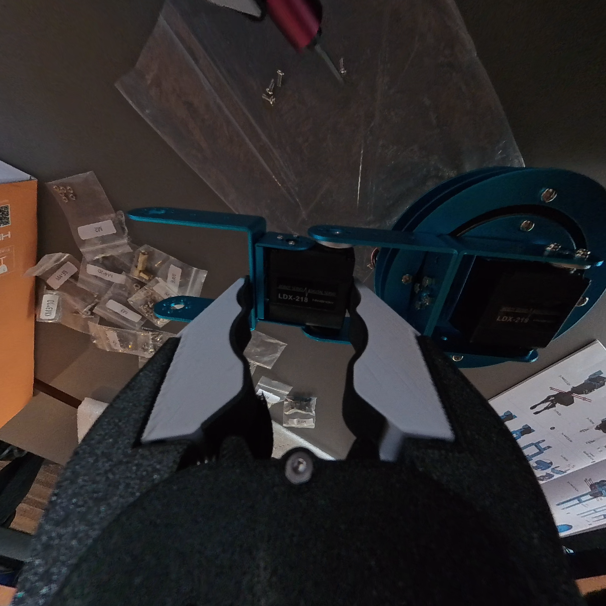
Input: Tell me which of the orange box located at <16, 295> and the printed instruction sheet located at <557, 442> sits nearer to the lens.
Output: Pretty sure it's the orange box.
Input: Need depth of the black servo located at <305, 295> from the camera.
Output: Estimated at 126 mm.
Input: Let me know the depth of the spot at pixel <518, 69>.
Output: Roughly 153 mm.
